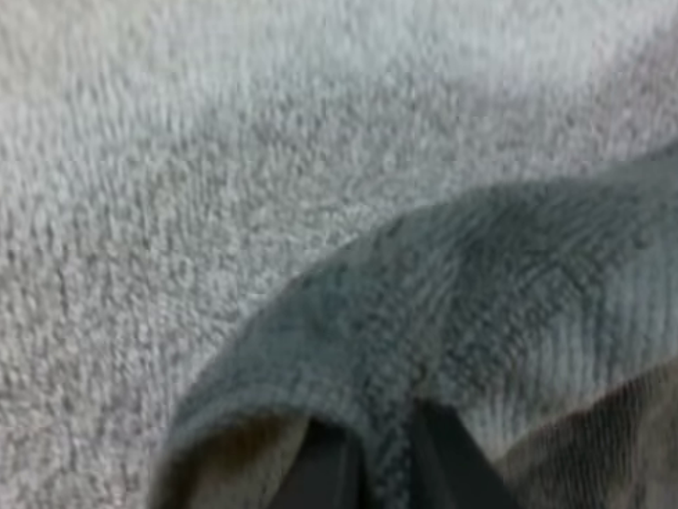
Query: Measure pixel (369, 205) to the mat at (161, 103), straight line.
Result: 4.9 cm
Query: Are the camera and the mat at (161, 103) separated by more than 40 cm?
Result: Nope
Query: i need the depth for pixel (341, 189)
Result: 17.2 cm
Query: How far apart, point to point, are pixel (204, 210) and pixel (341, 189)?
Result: 3.1 cm
